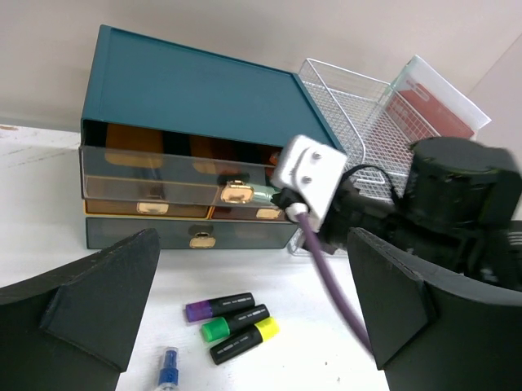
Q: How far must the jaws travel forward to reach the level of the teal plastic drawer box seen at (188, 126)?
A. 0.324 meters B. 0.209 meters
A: B
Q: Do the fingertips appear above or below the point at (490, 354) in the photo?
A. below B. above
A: B
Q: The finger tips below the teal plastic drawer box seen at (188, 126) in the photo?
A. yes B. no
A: A
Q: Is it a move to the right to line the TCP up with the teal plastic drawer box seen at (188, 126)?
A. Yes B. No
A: B
